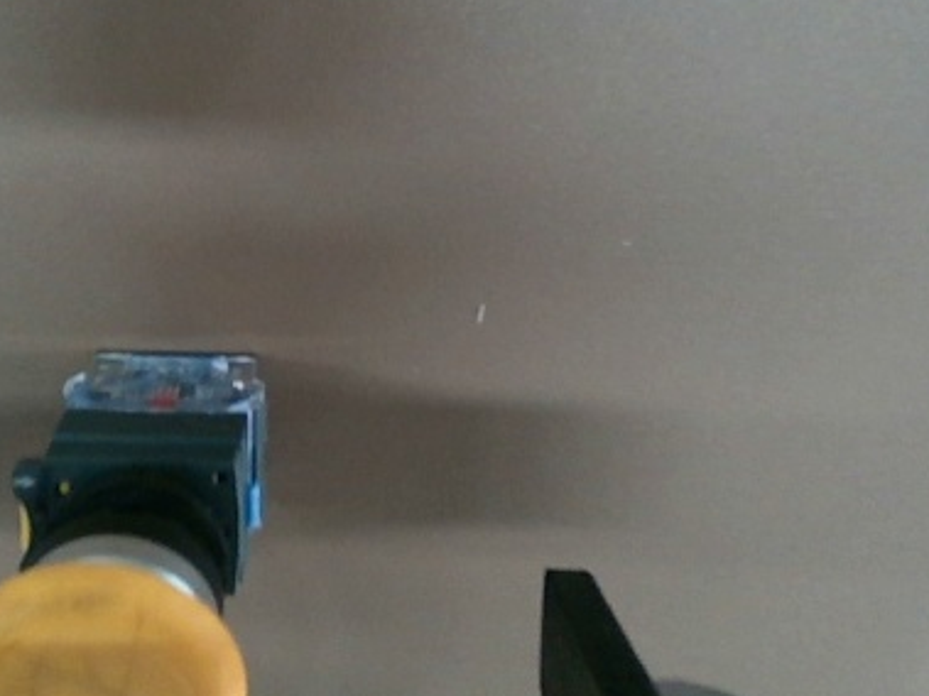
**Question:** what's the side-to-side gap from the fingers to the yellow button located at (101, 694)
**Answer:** left 0.02 metres

